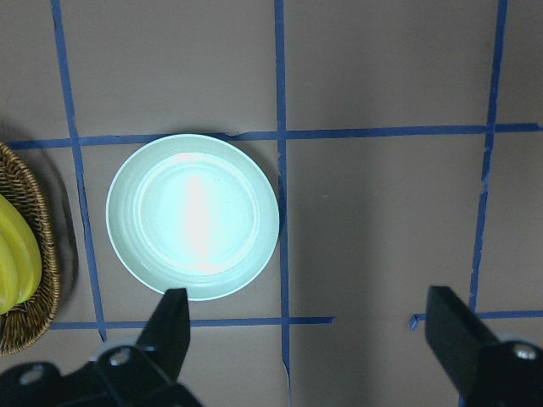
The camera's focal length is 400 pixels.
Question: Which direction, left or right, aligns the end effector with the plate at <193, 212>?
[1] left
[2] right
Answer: 1

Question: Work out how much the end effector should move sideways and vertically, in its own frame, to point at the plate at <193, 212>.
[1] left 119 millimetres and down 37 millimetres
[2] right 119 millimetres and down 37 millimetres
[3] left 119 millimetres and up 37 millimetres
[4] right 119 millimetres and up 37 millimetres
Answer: 1

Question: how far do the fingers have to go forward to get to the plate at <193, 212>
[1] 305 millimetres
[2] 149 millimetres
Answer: 1

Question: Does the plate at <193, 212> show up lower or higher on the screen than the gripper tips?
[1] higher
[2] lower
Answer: 1

